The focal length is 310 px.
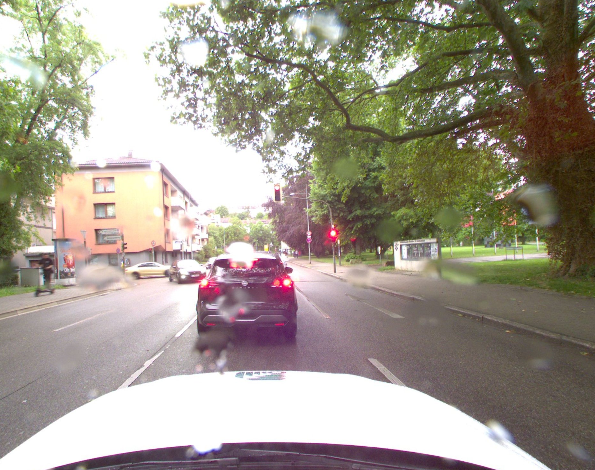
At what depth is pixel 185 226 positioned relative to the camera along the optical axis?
1659 inches

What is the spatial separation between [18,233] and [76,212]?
18.3 m

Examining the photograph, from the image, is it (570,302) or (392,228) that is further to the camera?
(392,228)

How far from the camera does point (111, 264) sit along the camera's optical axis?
3157 cm

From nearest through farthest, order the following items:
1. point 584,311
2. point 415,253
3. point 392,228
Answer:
point 584,311 → point 415,253 → point 392,228

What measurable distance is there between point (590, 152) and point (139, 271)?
26.5 metres

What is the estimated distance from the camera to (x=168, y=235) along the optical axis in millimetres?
36598

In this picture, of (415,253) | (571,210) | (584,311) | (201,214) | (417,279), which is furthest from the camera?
(201,214)

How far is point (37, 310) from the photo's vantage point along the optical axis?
973cm

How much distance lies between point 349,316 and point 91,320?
6737 millimetres

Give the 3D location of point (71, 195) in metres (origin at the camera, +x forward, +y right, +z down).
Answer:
(30.88, -24.48, -4.29)

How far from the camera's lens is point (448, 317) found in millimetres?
7743

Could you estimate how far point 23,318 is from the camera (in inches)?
324

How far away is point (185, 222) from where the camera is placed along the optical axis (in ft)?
136

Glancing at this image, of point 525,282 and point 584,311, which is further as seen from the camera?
point 525,282

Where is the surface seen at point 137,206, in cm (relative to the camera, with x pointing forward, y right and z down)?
(3199, -1747, -306)

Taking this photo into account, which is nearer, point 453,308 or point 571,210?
point 453,308

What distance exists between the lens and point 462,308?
820 cm

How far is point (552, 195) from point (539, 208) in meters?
0.75

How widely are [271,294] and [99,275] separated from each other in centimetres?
3361

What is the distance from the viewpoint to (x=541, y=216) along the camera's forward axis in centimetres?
1067

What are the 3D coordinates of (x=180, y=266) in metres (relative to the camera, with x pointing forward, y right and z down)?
(18.86, -7.49, 1.99)

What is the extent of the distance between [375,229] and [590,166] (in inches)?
945
